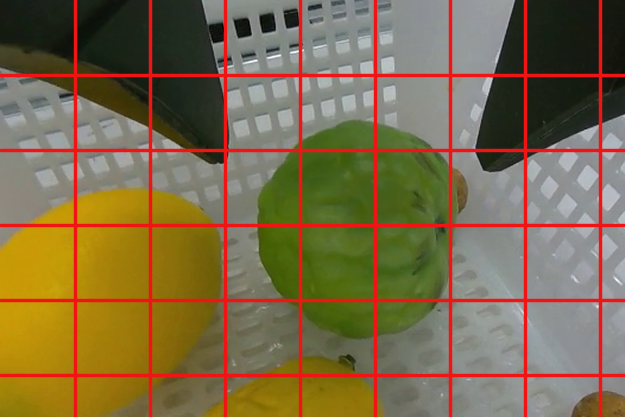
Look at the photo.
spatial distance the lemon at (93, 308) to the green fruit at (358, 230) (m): 0.08
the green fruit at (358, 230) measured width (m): 0.07
